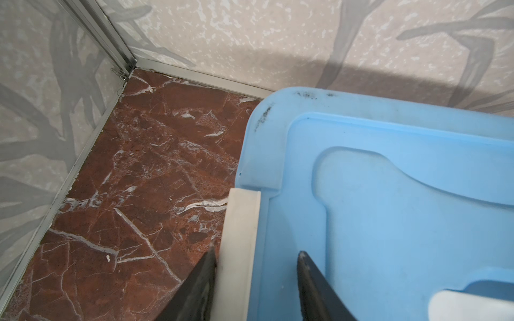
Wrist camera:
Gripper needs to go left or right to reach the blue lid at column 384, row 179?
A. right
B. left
A. right

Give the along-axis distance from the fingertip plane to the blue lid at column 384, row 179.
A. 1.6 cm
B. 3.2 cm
B. 3.2 cm

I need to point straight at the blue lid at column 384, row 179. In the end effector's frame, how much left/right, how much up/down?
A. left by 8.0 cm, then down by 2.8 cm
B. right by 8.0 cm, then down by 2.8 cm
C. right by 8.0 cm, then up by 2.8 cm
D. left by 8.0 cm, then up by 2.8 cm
C. right by 8.0 cm, then up by 2.8 cm

